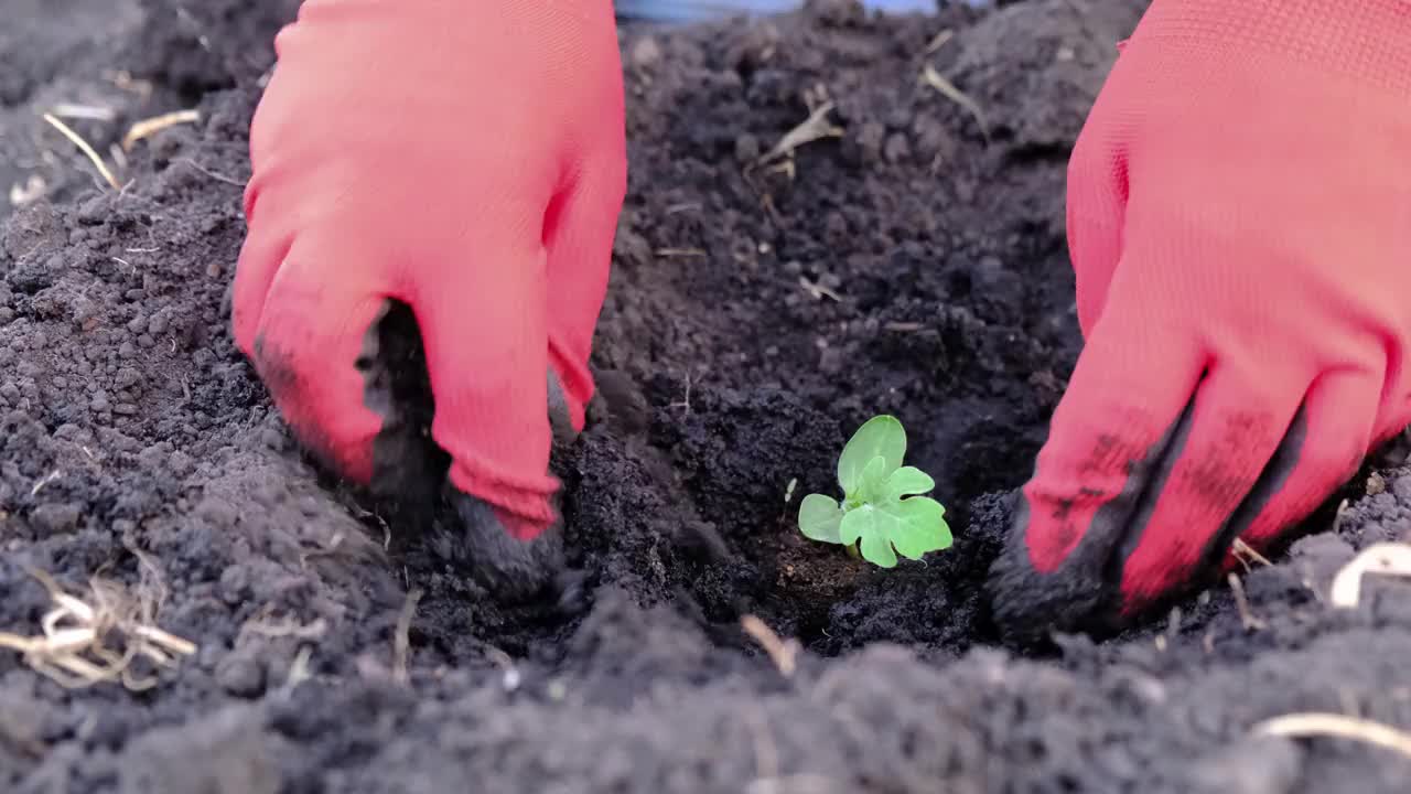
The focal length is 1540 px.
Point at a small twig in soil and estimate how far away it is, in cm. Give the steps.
Location: (404, 637)
Edge pixels: (398, 683), (413, 589)
Span in the image = sqrt((413 - 398)^2 + (683 - 589)^2) = 95 px
Physical span: about 2.0 cm
Depth = focal length * physical span / span in the image = 1540 * 2.0 / 95 = 32.4 cm
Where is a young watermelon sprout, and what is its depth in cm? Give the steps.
Location: (878, 501)
Edge pixels: (852, 433), (895, 566)
Span in the image = sqrt((895 - 852)^2 + (566 - 433)^2) = 140 px
Physical span: about 3.5 cm
Depth = focal length * physical span / span in the image = 1540 * 3.5 / 140 = 38.5 cm
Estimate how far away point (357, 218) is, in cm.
36.1
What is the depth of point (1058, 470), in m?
0.354
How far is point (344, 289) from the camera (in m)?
0.353
